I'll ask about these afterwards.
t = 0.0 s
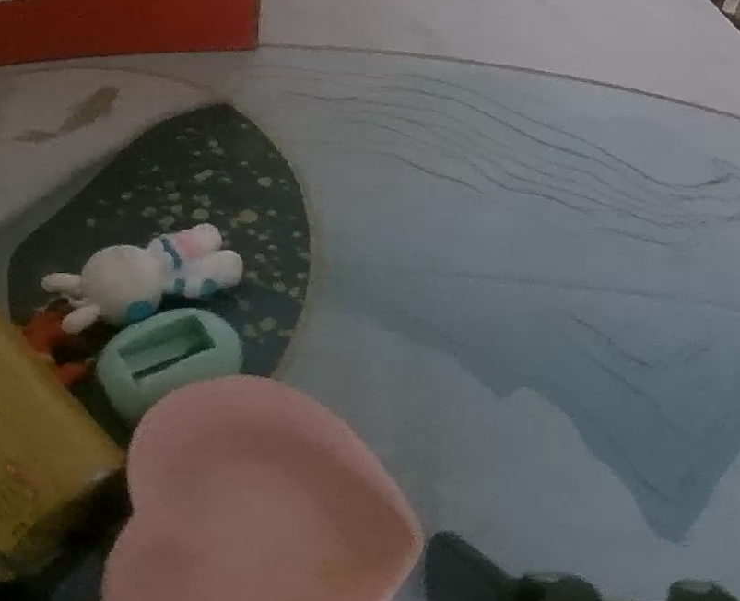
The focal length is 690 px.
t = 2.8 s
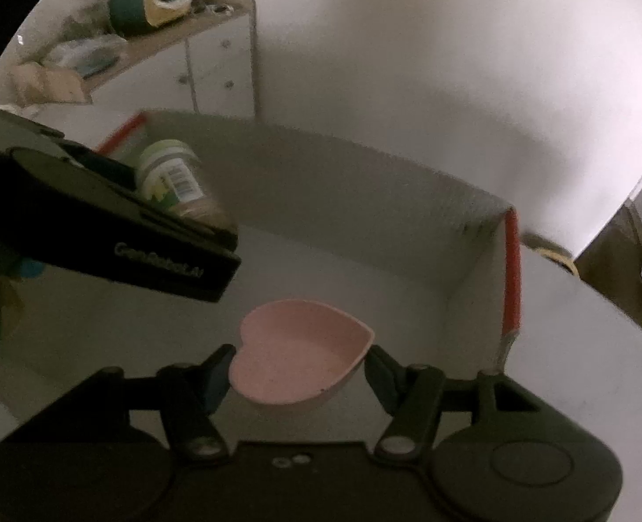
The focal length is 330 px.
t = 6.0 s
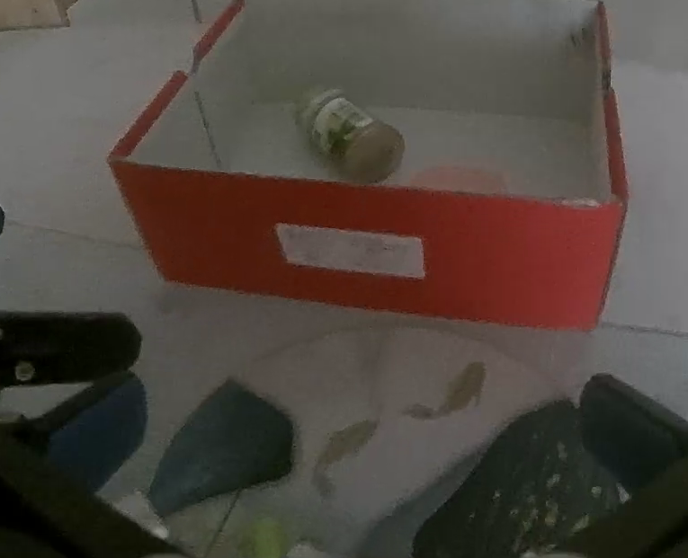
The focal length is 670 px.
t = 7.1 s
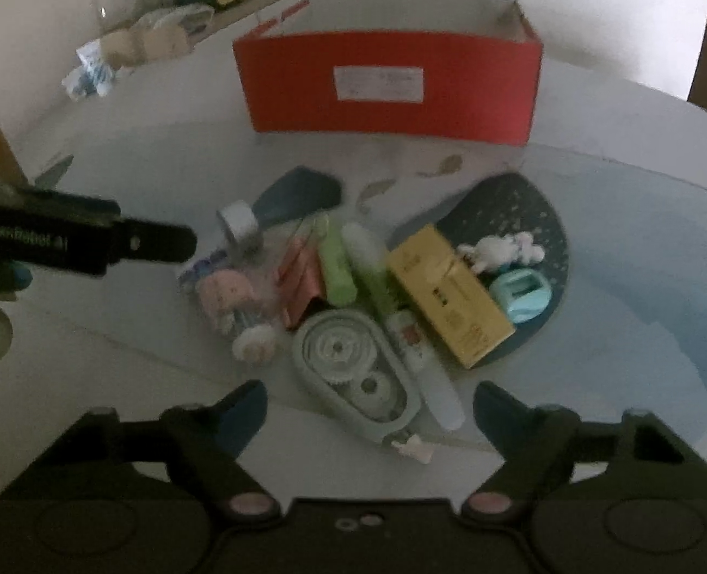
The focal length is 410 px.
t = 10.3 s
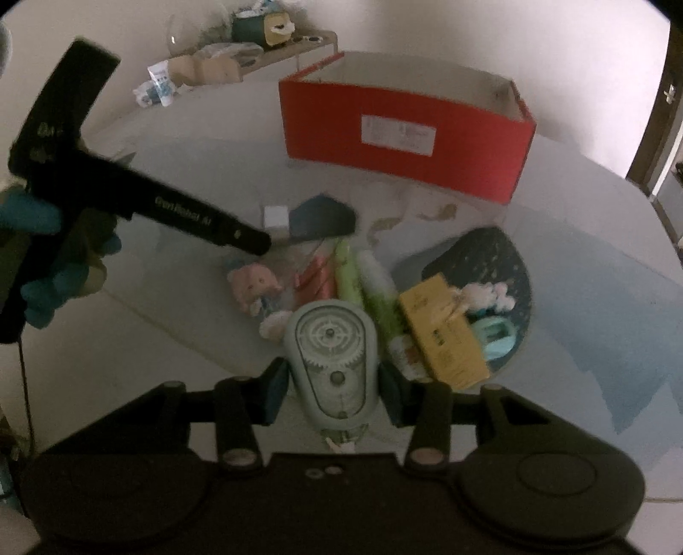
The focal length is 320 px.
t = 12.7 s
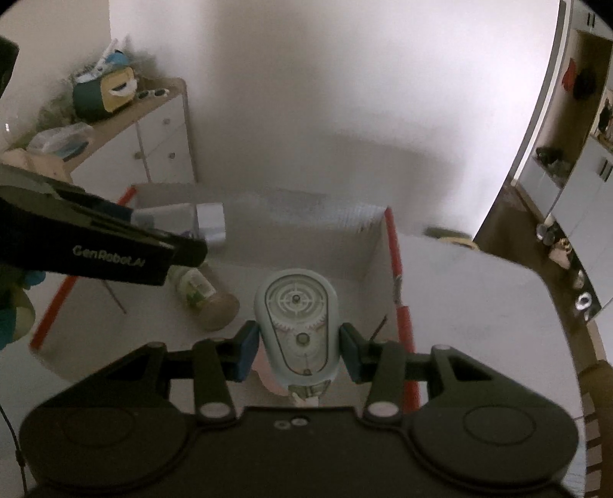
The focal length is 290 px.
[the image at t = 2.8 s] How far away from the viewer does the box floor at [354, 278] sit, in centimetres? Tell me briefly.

Looks like 25.8 centimetres.

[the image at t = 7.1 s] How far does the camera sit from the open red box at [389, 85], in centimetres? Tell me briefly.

It's 31.7 centimetres away.

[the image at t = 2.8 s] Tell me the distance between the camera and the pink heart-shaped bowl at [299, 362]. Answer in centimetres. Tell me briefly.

Its depth is about 13.5 centimetres.

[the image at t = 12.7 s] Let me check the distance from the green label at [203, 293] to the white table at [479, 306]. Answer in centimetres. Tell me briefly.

It comes to 32.7 centimetres.

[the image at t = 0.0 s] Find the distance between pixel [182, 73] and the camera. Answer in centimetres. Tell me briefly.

I'd estimate 28.4 centimetres.

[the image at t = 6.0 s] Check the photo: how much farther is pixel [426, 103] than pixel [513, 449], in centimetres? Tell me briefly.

by 18.2 centimetres

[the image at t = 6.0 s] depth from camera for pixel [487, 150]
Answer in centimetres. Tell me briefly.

Pixel [487, 150] sits about 46.7 centimetres away.

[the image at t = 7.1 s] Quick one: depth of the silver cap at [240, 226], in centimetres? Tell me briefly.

Roughly 24.9 centimetres.

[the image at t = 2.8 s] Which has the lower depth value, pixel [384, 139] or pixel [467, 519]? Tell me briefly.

Pixel [467, 519].

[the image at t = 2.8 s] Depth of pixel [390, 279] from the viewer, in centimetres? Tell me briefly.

Estimated at 26.0 centimetres.

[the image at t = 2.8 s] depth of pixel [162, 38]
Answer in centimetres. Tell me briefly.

It's 55.2 centimetres away.

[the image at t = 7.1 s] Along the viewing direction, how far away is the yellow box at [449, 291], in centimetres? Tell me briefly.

It's 18.8 centimetres away.

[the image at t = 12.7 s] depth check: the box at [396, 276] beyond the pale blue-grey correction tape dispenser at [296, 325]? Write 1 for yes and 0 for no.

1

